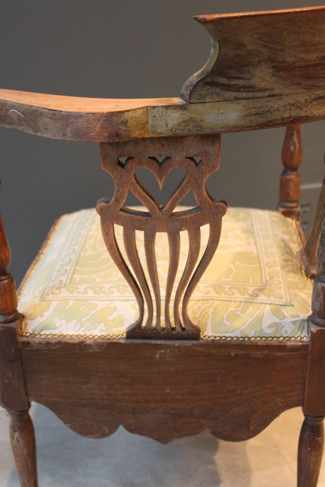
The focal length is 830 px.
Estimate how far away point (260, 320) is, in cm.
122.9
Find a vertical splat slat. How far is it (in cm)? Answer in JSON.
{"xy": [138, 271], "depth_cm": 117.2}
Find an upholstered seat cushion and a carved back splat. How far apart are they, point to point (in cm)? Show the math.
Upholstered seat cushion: at (216, 303), depth ≈ 125.3 cm
Carved back splat: at (162, 224), depth ≈ 113.5 cm
Offset in the image plane ≈ 14.3 cm
Depth offset = 125.3 - 113.5 = 11.8 cm
Total distance = sqrt(offset in the image plane^2 + depth offset^2) = sqrt(14.3^2 + 11.8^2) = 18.5 cm
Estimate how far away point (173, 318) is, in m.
1.23
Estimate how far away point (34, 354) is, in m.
1.25
